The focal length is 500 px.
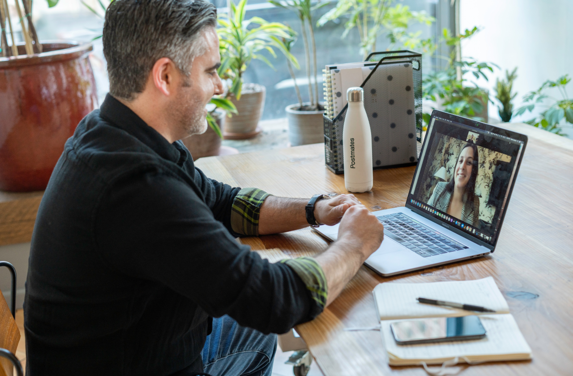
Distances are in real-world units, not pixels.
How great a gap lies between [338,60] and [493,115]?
1.08m

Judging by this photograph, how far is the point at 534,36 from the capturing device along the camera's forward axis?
2654mm

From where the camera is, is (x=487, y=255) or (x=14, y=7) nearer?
(x=487, y=255)

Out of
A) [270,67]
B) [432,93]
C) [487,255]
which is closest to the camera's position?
[487,255]

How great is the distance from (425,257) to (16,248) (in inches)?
71.9

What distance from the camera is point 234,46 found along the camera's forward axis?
2742 millimetres

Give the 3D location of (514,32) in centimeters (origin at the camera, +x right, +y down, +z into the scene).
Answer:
(129, -88, 282)

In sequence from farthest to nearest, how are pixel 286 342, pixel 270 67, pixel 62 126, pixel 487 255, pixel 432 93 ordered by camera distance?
pixel 270 67, pixel 432 93, pixel 62 126, pixel 286 342, pixel 487 255

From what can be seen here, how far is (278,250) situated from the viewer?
1.08 meters

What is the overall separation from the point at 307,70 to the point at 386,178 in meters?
1.88

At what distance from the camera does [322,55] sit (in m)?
3.32

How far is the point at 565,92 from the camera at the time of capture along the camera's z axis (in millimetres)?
2490

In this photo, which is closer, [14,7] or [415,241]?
[415,241]

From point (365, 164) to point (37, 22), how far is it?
242cm

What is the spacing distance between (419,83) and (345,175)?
376 mm

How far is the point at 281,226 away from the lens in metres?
1.16

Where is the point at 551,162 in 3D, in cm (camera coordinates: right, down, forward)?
(78, -8, 146)

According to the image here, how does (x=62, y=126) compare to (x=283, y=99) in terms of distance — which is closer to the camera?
(x=62, y=126)

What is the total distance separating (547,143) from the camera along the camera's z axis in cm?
163

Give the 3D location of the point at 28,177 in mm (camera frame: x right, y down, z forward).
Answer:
(-1062, -42, 2059)

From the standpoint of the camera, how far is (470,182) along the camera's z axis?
1023 millimetres

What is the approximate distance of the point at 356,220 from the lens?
3.31 ft

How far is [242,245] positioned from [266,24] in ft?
7.59
